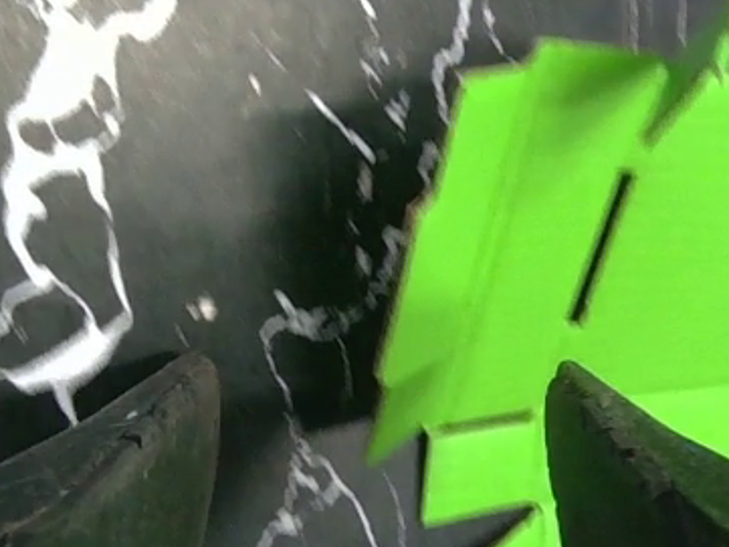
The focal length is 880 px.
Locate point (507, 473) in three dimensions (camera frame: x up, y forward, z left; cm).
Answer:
(-4.3, 18.8, -3.1)

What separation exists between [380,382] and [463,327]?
19 millimetres

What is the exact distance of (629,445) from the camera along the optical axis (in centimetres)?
10.2

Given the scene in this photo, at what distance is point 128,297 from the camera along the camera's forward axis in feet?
0.474

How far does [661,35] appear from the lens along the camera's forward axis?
201 mm

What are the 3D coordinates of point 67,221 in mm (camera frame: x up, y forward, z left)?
(8, 138, 46)

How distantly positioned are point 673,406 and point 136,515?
146mm

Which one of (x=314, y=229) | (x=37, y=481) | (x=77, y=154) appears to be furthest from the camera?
(x=314, y=229)

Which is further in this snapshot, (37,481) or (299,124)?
(299,124)

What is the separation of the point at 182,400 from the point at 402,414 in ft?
0.181

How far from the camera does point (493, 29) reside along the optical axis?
176mm

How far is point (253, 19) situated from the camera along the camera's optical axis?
149 mm

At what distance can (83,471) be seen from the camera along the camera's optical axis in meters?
0.094

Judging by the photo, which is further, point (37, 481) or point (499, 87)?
point (499, 87)

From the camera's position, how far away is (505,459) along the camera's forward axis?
188mm

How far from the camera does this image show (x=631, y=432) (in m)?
0.106

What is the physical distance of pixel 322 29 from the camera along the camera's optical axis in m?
0.156

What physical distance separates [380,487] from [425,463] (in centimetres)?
1.1

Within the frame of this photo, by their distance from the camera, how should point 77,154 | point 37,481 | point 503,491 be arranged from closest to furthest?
1. point 37,481
2. point 77,154
3. point 503,491

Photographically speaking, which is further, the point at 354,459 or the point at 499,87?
the point at 354,459

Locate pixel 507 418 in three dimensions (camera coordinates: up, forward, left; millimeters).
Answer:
(-31, 185, -31)

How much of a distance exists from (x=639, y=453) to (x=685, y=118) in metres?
0.084
